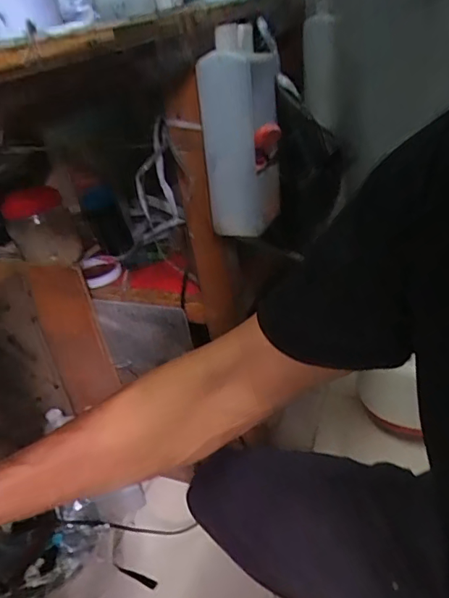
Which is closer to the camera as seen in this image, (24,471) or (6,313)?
(24,471)

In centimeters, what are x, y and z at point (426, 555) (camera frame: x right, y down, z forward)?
(20.3, 25.8, 48.3)

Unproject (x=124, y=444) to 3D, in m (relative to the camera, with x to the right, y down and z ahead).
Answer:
(-0.080, 0.117, 0.385)

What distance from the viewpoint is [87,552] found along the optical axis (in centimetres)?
66.5

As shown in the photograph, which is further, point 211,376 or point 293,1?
point 293,1

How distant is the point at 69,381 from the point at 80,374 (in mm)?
23

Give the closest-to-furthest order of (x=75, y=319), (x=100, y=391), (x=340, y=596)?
(x=340, y=596)
(x=75, y=319)
(x=100, y=391)

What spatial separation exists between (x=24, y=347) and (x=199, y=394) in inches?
20.57

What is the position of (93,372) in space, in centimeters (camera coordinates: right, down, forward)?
(-25.3, 14.2, 93.0)

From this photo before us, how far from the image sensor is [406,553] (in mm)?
497

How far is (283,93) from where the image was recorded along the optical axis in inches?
25.49

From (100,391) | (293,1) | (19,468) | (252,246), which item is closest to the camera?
(19,468)

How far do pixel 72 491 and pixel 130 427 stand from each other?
67 millimetres

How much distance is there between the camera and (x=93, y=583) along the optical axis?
64.4 centimetres

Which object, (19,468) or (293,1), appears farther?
(293,1)

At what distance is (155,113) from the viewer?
20.85 inches

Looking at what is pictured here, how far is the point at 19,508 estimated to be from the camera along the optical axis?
1.212 feet

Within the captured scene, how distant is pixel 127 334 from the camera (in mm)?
747

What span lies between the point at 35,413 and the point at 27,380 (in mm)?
67

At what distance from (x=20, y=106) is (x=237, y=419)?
28.2cm

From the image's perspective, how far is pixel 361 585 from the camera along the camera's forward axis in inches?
20.01

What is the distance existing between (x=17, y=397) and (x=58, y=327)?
0.14 m

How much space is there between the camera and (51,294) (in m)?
0.80
